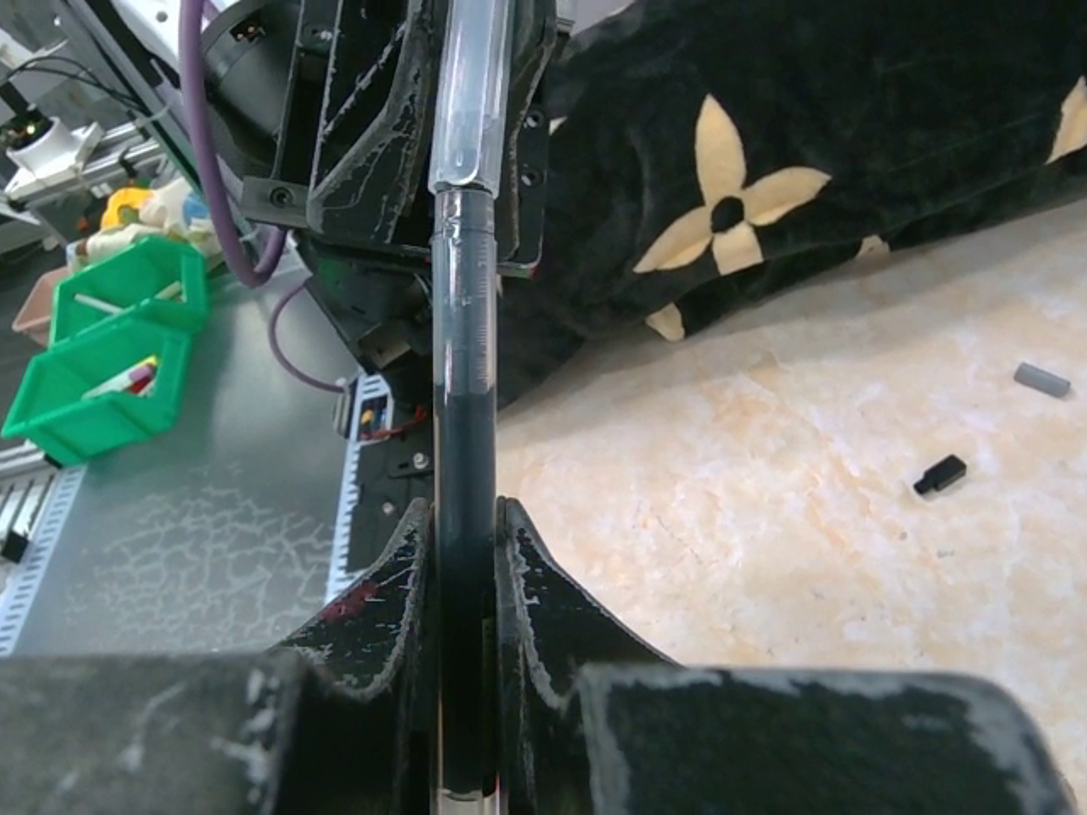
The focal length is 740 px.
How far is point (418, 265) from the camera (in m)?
0.205
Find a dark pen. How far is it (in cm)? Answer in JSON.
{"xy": [462, 340], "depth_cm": 11.2}
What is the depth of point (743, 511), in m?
0.524
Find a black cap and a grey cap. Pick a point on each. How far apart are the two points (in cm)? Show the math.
Black cap: pixel (938, 476), depth ~ 48.0 cm
Grey cap: pixel (1040, 379), depth ~ 49.7 cm
Offset across the image ~ 10.4 cm
Depth offset = 49.7 - 48.0 = 1.7 cm
Total distance = sqrt(offset across the image**2 + depth offset**2) = sqrt(10.4**2 + 1.7**2) = 10.5 cm
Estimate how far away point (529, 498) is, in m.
0.597
